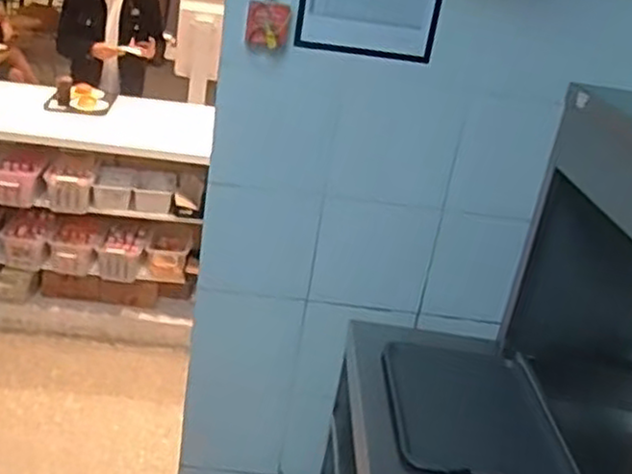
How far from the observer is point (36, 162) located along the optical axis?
2.747 m

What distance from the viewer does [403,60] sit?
1.614m

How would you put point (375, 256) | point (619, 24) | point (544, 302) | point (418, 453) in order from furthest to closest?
point (375, 256) > point (619, 24) > point (544, 302) > point (418, 453)

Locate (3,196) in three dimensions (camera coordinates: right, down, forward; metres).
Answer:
(-1.235, -0.159, 2.703)

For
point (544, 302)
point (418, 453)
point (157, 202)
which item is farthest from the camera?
point (157, 202)

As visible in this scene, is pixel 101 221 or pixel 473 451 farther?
pixel 101 221

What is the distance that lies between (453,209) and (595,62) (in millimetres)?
454

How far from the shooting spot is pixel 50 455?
93.92 inches

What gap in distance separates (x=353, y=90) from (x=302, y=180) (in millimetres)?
252

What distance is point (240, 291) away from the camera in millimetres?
1871

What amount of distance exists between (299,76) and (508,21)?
476mm

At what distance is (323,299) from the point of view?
1835 millimetres

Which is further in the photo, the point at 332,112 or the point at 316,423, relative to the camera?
the point at 316,423

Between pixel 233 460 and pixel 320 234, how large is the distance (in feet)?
2.359

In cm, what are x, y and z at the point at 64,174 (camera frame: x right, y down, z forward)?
(-100.4, -25.0, 275.1)

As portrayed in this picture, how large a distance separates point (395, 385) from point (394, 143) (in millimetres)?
621

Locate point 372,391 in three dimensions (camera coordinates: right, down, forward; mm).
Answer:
(100, 280, 1314)

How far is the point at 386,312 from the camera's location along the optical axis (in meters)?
1.815

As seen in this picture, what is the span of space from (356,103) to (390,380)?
0.665 meters

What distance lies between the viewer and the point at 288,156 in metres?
1.716

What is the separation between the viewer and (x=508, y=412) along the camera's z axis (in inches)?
53.06

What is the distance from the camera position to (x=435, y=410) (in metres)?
1.309

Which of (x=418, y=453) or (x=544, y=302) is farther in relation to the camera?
(x=544, y=302)
